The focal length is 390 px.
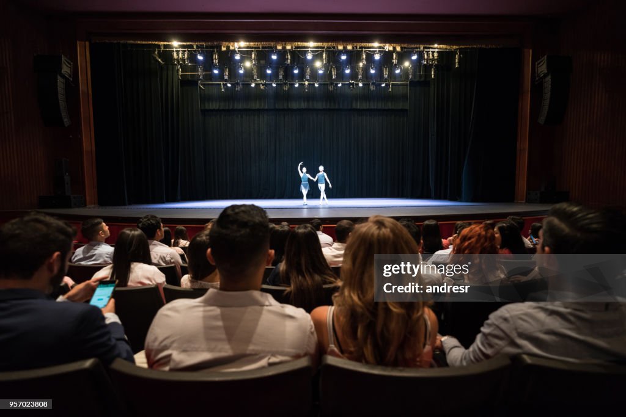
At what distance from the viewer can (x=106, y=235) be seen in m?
3.84

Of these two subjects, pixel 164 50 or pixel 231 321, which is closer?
pixel 231 321

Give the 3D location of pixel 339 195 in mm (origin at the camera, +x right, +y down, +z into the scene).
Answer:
(979, -495, 14414)

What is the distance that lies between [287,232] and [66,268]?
2090 millimetres

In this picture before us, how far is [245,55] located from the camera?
11.2m

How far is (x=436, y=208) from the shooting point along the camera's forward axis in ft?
29.2

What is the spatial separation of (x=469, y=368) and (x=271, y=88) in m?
13.4

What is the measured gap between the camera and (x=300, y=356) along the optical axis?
1232mm

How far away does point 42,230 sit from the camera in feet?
4.44

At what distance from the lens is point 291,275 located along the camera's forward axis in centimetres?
228

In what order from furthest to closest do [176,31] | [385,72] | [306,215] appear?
[385,72]
[176,31]
[306,215]

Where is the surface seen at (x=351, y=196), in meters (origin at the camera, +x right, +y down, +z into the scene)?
(1.41, -0.43, 14.41)

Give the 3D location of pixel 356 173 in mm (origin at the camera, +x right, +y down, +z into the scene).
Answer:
(1617, -1312, 14484)

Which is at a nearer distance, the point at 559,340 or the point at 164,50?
the point at 559,340

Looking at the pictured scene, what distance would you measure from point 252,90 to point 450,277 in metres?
12.2

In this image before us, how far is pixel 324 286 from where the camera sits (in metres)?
2.19

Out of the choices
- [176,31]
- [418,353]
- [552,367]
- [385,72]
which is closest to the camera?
[552,367]

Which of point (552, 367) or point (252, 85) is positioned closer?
point (552, 367)

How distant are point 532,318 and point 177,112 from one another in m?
12.7

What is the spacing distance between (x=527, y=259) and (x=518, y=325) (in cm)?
183

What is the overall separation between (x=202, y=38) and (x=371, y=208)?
5655mm

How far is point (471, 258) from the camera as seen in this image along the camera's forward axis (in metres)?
2.50

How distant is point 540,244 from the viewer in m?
1.42
